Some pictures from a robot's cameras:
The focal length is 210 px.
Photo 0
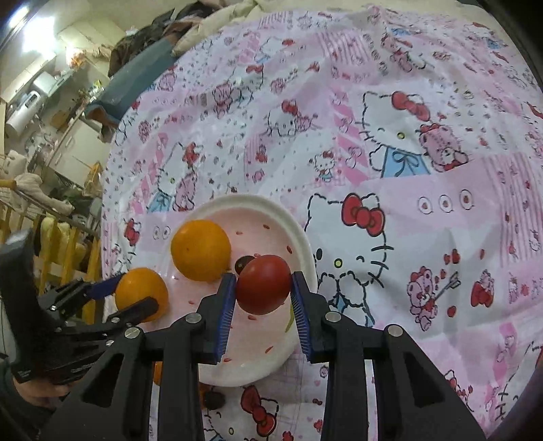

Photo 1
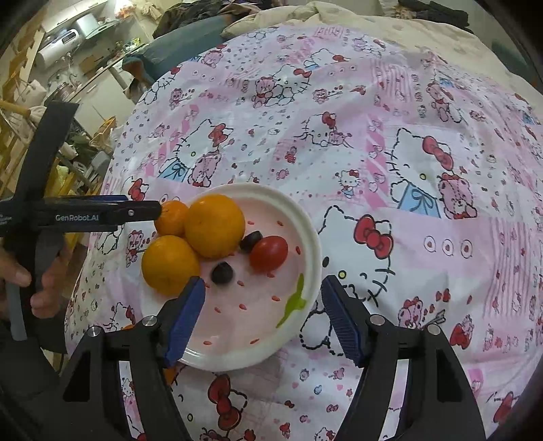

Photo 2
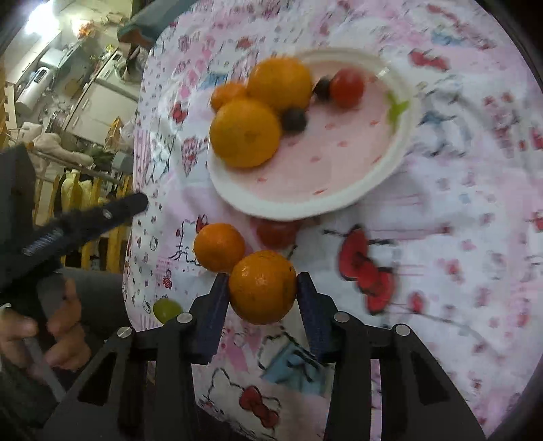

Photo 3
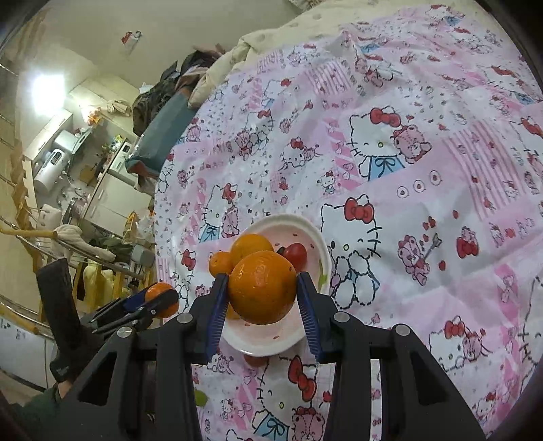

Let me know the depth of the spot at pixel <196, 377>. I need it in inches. Its depth is about 10.8 inches.
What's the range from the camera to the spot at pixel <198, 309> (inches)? Depth: 3.3 inches.
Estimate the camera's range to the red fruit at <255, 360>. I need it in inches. Depth: 9.5 inches.
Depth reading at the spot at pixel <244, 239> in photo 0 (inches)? Around 8.8 inches.
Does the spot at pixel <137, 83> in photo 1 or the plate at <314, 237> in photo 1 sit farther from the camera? Looks like the spot at pixel <137, 83> in photo 1.
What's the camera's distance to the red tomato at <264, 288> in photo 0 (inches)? Around 4.1 inches.
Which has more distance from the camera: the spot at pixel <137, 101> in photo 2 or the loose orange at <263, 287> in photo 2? the spot at pixel <137, 101> in photo 2
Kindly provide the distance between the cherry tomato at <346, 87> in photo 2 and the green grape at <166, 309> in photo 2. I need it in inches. approx 10.4 inches
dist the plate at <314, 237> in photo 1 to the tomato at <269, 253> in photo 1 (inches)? Roughly 1.7 inches.
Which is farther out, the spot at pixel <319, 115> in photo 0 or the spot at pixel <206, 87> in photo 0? The spot at pixel <206, 87> in photo 0 is further away.
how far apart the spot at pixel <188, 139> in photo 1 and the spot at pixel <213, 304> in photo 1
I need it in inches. The distance is about 10.5 inches.
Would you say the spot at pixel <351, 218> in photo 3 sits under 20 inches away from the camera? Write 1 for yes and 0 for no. 1
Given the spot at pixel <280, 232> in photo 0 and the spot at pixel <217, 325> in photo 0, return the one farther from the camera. The spot at pixel <280, 232> in photo 0 is further away.
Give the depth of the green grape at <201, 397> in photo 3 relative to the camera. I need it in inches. It's 9.6 inches away.
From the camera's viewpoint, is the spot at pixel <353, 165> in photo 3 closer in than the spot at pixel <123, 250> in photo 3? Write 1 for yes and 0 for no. 1
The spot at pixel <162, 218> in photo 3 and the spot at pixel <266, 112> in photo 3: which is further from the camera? That's the spot at pixel <162, 218> in photo 3.
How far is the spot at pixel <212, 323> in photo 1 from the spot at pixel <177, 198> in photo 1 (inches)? I get 6.6 inches.
